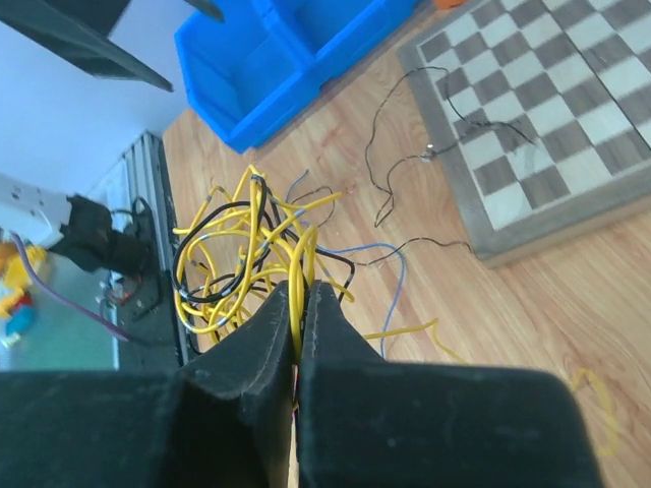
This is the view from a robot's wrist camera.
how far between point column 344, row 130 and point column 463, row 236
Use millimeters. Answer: 220 millimeters
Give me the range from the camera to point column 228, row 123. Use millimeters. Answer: 617 millimeters
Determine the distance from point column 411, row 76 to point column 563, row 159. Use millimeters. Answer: 198 millimeters
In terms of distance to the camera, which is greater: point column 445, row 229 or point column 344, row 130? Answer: point column 344, row 130
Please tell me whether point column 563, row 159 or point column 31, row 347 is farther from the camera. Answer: point column 31, row 347
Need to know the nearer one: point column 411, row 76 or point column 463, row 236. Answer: point column 463, row 236
